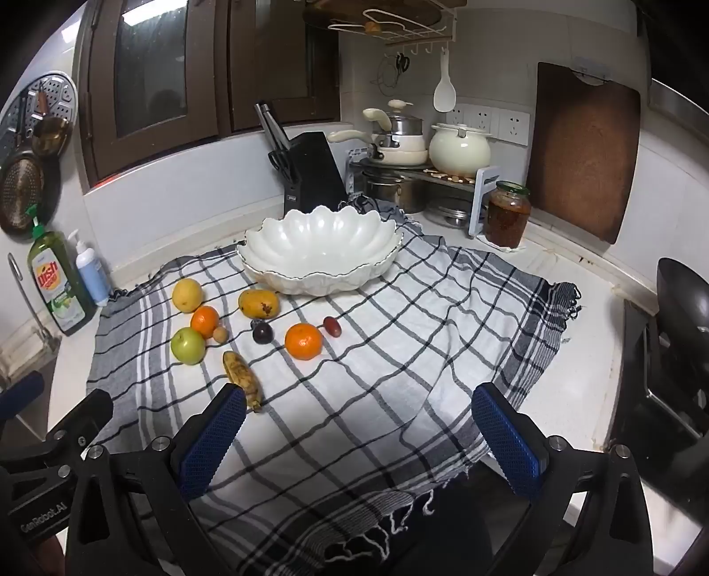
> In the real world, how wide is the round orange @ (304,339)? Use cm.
4.5
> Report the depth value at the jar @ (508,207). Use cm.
50.6
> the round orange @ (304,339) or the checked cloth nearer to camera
checked cloth
